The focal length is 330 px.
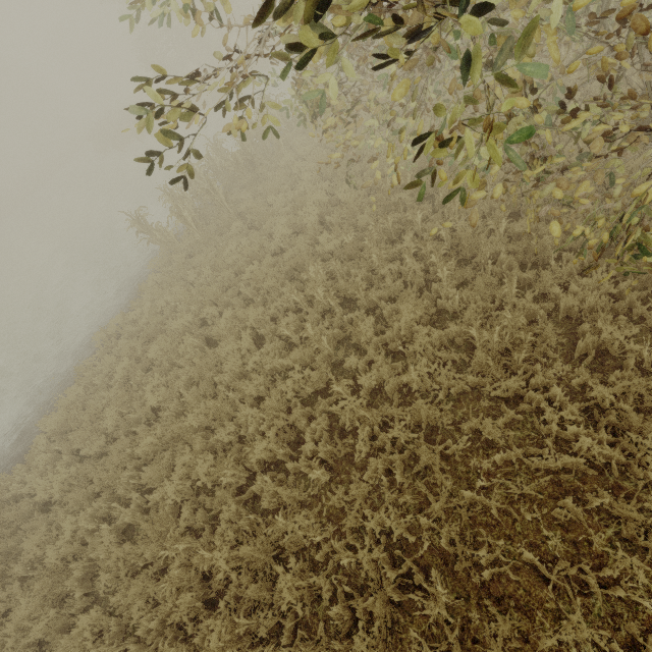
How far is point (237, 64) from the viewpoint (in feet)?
9.52

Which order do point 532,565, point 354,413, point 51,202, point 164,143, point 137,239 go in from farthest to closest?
point 51,202 > point 137,239 > point 354,413 > point 532,565 > point 164,143

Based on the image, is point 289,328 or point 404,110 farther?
point 289,328

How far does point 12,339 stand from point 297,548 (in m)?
18.5

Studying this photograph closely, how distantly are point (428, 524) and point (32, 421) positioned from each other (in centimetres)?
1240

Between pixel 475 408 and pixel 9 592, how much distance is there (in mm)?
9340

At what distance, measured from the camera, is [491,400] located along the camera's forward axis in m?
5.02

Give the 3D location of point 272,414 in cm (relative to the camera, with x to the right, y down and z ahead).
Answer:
(-102, 168, 623)

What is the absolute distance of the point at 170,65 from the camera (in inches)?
1270

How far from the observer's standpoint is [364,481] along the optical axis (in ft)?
16.9

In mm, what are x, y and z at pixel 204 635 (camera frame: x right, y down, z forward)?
(-1727, 4387, 4625)

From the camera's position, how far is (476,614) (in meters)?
3.74

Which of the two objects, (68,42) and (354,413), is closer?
(354,413)

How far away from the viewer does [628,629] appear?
3234 mm

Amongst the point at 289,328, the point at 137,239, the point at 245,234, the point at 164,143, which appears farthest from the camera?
the point at 137,239

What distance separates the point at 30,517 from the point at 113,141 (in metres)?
34.5

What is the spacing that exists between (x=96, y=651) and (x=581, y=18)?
42.6 feet

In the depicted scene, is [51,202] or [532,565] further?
[51,202]

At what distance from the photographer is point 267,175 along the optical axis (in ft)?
40.0

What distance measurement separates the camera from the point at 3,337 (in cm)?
1648

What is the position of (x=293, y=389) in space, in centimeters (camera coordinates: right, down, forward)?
(-65, 129, 662)
